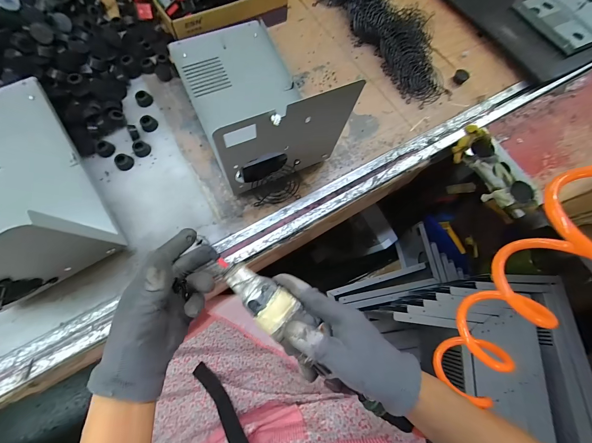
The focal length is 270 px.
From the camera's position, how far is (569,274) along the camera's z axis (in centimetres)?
56.9

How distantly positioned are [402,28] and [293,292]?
18.67 inches

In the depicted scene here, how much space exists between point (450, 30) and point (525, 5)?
145 millimetres

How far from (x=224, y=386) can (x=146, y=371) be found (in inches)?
7.30

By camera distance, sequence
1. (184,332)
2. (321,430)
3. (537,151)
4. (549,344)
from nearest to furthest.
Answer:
(184,332), (321,430), (537,151), (549,344)

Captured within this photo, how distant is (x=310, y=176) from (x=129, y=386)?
0.319 m

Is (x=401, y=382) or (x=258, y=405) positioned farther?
(x=258, y=405)

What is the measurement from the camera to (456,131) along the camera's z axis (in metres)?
0.429

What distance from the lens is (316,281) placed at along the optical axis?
998 mm

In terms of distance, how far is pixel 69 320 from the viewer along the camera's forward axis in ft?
1.084

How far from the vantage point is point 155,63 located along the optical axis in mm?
442

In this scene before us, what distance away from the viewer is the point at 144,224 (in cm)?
37.1

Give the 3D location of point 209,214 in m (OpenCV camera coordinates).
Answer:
(-0.120, -0.010, 0.379)

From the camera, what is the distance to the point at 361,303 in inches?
25.11

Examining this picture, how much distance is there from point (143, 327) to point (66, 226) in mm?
113

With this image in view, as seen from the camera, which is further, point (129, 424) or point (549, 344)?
point (549, 344)

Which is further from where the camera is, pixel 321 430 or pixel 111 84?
pixel 111 84

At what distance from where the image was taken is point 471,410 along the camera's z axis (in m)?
0.254

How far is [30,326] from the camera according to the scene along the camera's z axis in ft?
1.088

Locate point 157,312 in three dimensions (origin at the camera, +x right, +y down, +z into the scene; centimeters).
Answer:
(-13.1, 8.6, 25.9)

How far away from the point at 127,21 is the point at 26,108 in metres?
0.218

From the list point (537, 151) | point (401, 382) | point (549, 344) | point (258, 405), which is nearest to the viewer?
point (401, 382)

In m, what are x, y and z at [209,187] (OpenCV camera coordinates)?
(-0.125, -0.049, 0.392)
